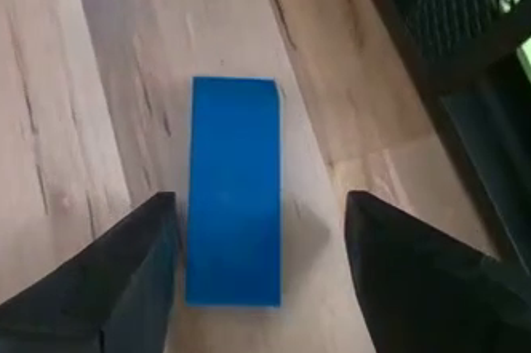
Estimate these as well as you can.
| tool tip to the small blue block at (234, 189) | 0.9 centimeters |
